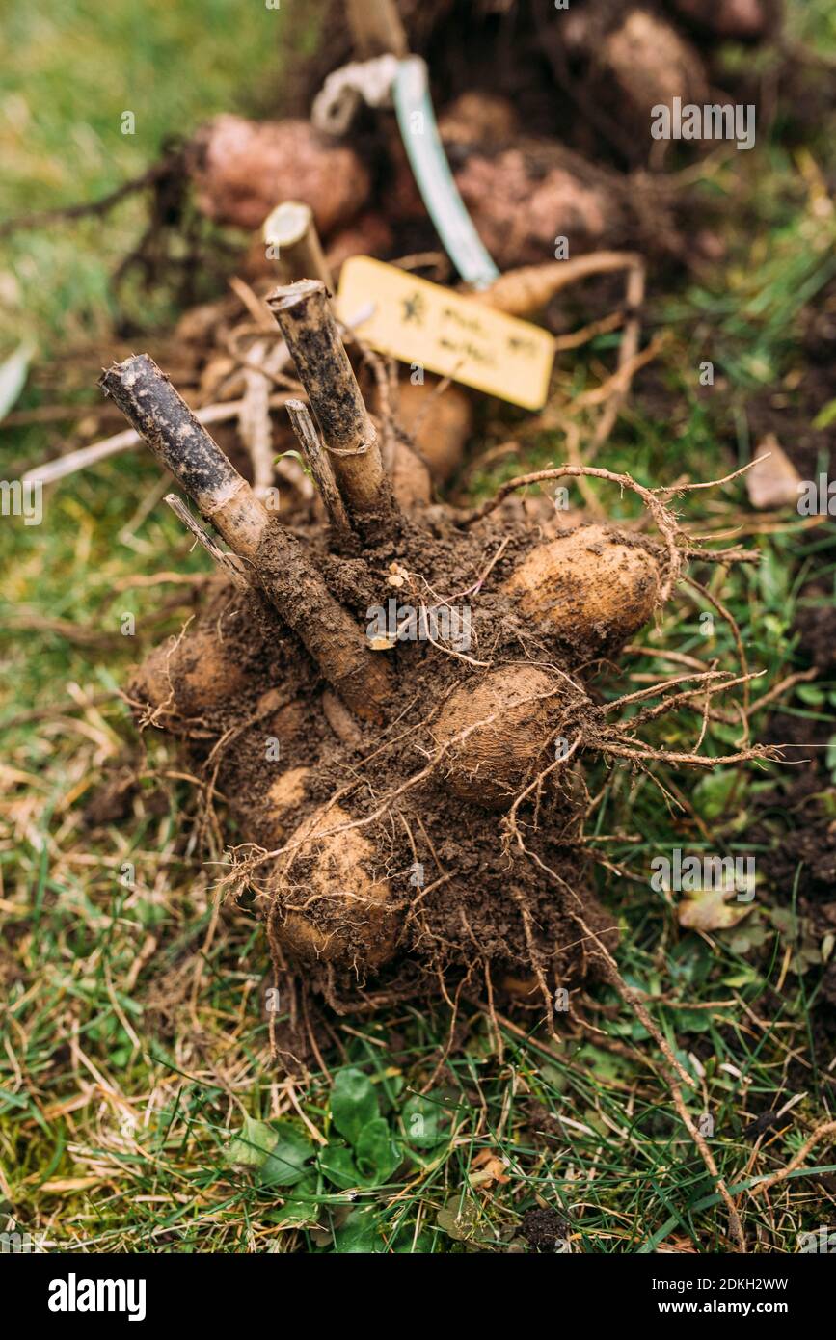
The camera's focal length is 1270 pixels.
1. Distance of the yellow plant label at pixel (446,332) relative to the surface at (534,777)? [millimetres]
243 millimetres
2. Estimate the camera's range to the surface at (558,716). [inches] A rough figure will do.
18 inches
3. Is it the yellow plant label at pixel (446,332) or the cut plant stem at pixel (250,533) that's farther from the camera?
the yellow plant label
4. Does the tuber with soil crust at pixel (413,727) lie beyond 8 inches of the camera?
yes
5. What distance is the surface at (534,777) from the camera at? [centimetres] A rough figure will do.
45 centimetres
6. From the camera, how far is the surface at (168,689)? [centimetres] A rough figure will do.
49 centimetres
